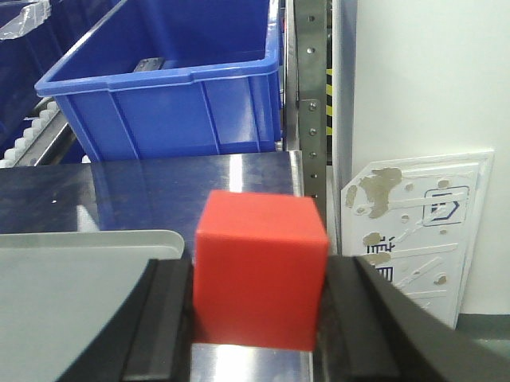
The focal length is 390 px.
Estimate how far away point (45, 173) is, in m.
0.619
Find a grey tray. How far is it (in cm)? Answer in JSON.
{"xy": [66, 282], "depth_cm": 40.6}
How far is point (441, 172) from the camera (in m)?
0.832
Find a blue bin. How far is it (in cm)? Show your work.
Location: (211, 99)
Edge pixels: (39, 81), (277, 79)
Apparent span = √((277 - 39)² + (81 - 79)²) = 238 px
Actual span ≈ 34.2 cm
Depth = focal length · actual span / apparent span = 390 · 34.2 / 238 = 56.0 cm
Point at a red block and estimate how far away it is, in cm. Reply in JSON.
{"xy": [263, 242], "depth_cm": 9.3}
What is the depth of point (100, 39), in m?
0.722
